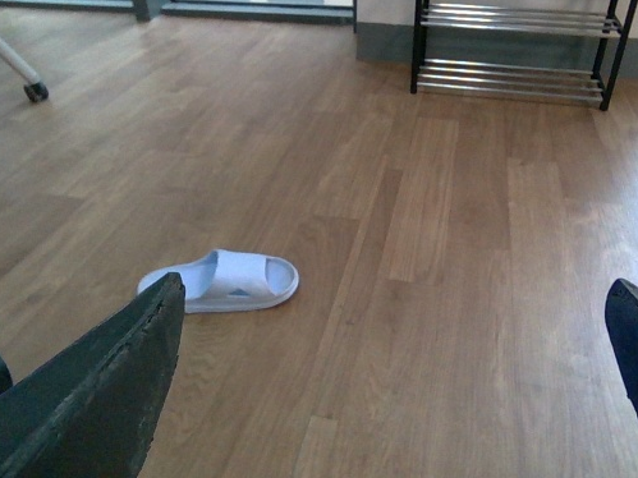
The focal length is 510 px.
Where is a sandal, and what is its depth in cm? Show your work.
Location: (223, 281)
Endpoints: (216, 249), (219, 312)
Span in pixels = sqrt((219 - 216)**2 + (312 - 249)**2) = 63 px
Actual span ~ 8.9 cm
Depth = focal length * actual span / span in pixels = 510 * 8.9 / 63 = 72.0 cm
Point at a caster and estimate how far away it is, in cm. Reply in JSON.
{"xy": [33, 91], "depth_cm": 139.6}
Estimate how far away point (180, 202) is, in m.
0.98
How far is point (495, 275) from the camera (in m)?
0.81
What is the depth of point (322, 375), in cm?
66.5
